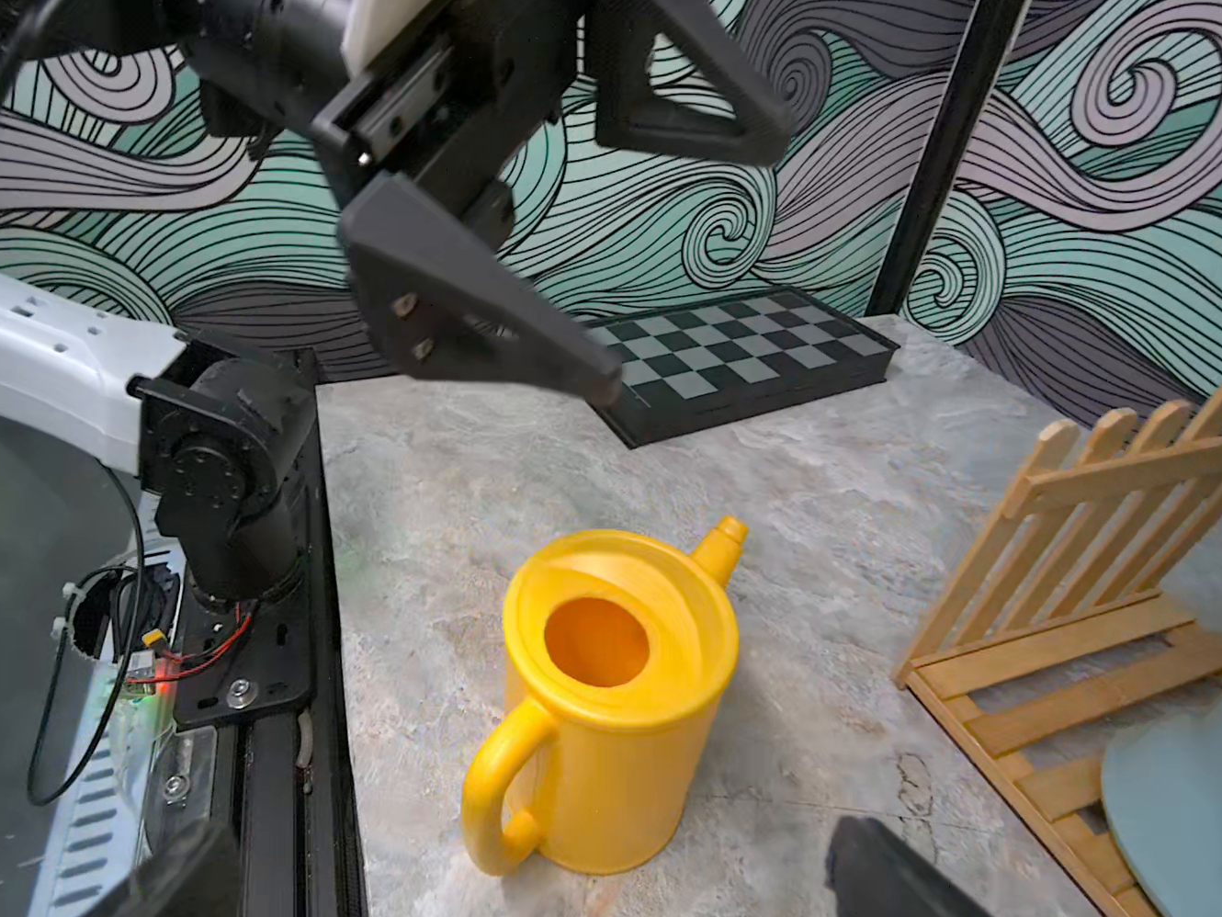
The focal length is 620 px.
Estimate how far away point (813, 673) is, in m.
0.367
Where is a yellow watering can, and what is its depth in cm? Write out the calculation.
Pixel: (617, 610)
Edges: (568, 867), (641, 536)
Size in the image = sqrt((641 - 568)^2 + (867 - 536)^2) = 339 px
Physical size ≈ 14.2 cm
Depth = focal length * physical size / size in the image = 620 * 14.2 / 339 = 26.0 cm
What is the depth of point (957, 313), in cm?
72.8
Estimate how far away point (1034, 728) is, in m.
0.327
